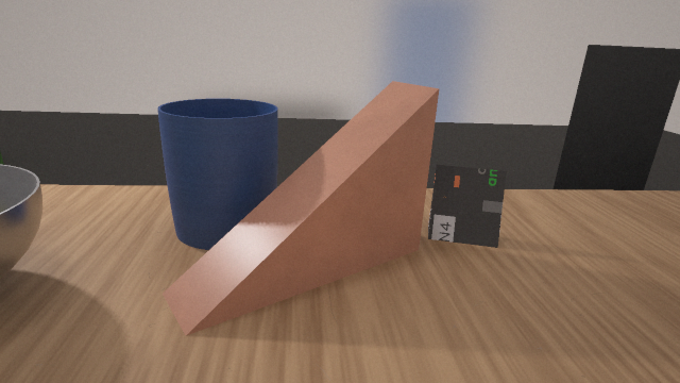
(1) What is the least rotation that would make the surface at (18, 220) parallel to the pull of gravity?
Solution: Around 4 degrees
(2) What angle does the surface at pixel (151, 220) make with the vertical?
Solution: Around 90 degrees
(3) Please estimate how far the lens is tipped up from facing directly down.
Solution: Around 69 degrees
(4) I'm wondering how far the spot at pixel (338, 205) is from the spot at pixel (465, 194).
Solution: Around 13cm
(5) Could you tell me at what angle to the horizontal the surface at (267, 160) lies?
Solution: Around 89 degrees
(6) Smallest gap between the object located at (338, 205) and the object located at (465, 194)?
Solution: Around 2cm
